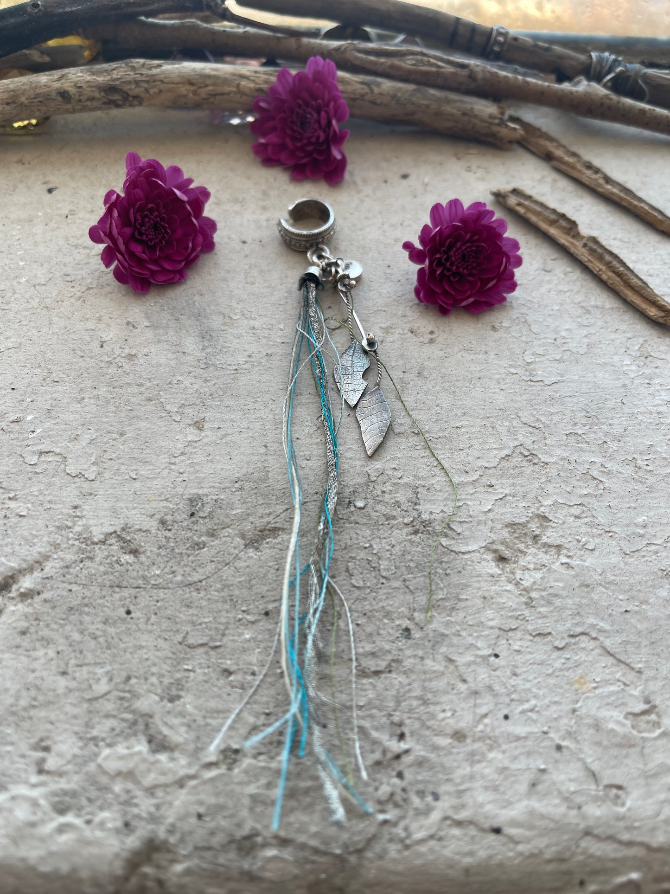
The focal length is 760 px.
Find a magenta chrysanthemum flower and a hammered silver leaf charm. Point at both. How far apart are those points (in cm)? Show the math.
Magenta chrysanthemum flower: pixel (153, 225), depth ≈ 20.4 cm
Hammered silver leaf charm: pixel (373, 418), depth ≈ 18.6 cm
Offset in the image plane ≈ 7.8 cm
Depth offset = 20.4 - 18.6 = 1.8 cm
Straight-line distance = sqrt(offset in the image plane^2 + depth offset^2) = sqrt(7.8^2 + 1.8^2) = 8.0 cm
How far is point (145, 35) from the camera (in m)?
0.252
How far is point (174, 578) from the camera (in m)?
0.165
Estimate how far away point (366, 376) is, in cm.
19.5
